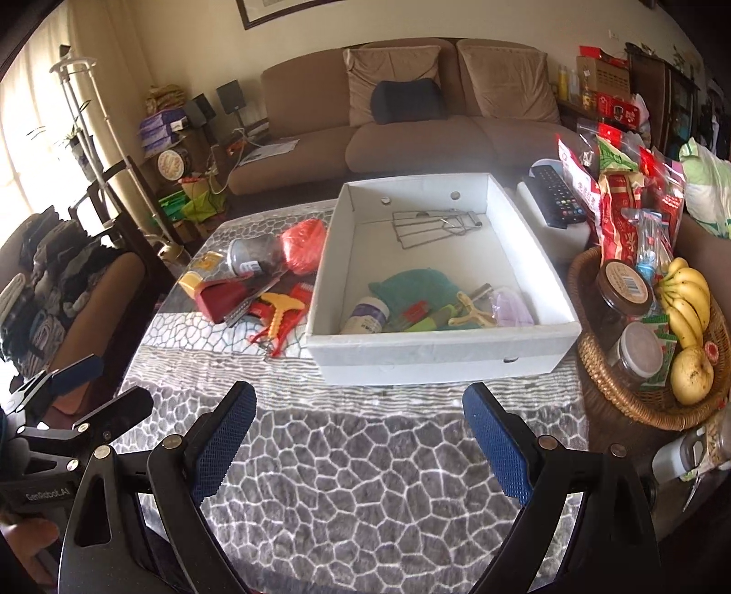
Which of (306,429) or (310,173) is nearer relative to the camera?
(306,429)

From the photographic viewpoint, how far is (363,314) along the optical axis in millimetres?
373

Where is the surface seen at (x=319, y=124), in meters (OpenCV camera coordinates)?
(-0.226, -1.031, 1.373)

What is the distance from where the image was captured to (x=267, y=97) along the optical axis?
1.316 metres

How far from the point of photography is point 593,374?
10.40 inches

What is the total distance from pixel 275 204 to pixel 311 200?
0.180 m

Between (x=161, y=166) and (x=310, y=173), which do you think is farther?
(x=161, y=166)

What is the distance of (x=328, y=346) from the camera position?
0.286 m

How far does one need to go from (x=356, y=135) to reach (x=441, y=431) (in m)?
1.273

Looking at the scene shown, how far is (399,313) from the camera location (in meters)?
0.406

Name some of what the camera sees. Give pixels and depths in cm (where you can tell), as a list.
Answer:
- teal cloth (411, 281): 42.8 cm
- white bottle (365, 315): 37.2 cm
- wicker basket (639, 406)
- cream slingshot (470, 311): 37.0 cm
- twine (301, 244): 47.1 cm
- wire rack (433, 226)

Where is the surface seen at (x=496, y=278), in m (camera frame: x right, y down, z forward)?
(0.232, -0.044, 0.434)

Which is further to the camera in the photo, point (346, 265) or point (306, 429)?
point (346, 265)

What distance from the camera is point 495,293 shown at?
0.404m

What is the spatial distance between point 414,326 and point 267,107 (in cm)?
170.3

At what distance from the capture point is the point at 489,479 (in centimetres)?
24.7

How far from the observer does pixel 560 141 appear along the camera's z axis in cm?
37.8

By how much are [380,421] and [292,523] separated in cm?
17.2
